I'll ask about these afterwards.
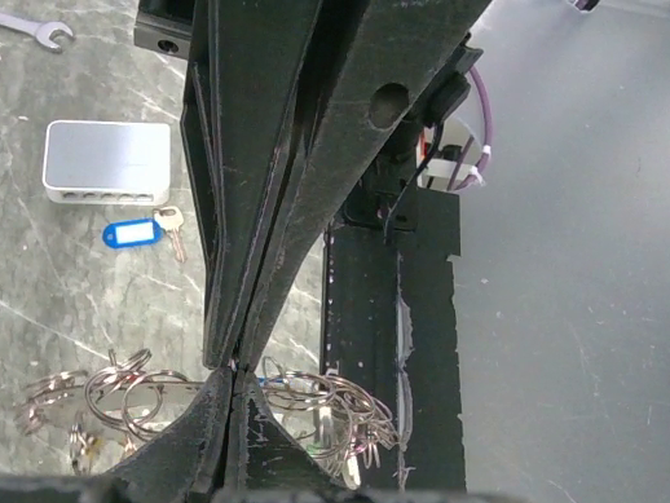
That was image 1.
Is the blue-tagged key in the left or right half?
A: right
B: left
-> B
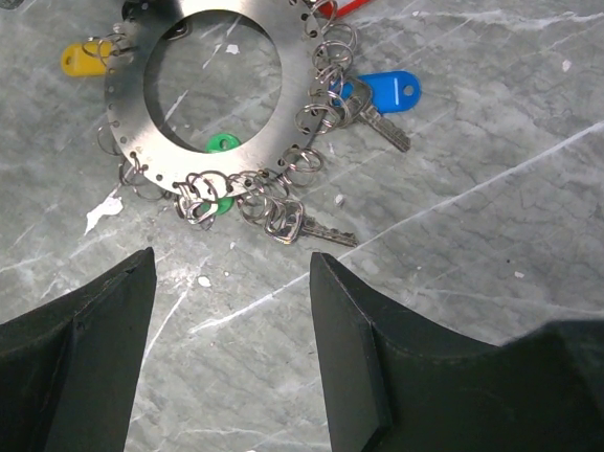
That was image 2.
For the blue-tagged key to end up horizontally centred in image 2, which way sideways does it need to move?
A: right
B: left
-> B
